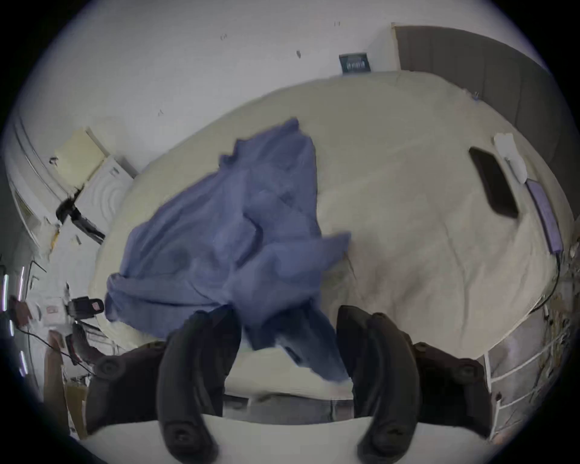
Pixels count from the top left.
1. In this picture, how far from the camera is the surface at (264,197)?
9in
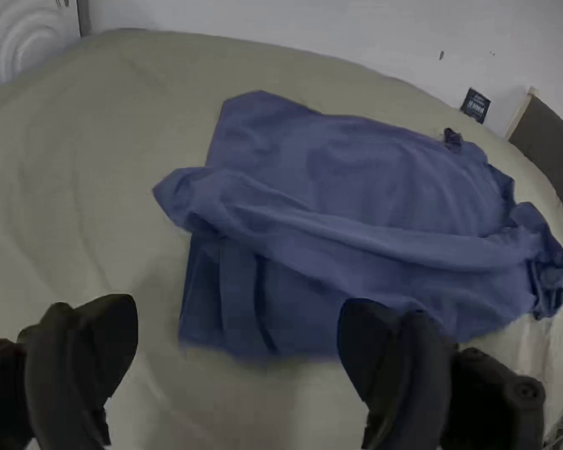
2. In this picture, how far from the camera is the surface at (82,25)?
22in
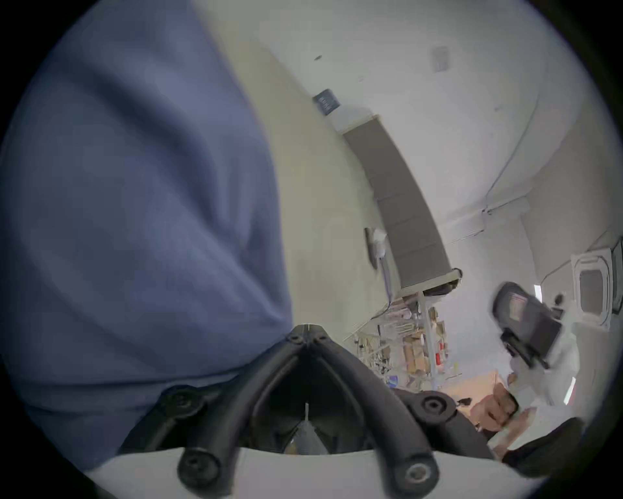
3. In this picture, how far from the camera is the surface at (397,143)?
56in
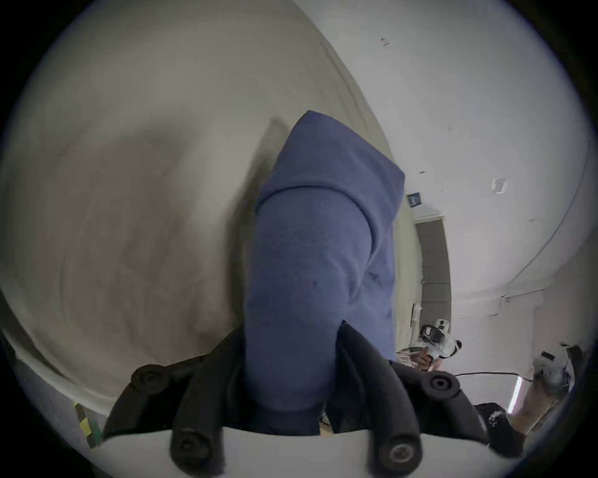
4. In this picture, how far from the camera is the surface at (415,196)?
52in
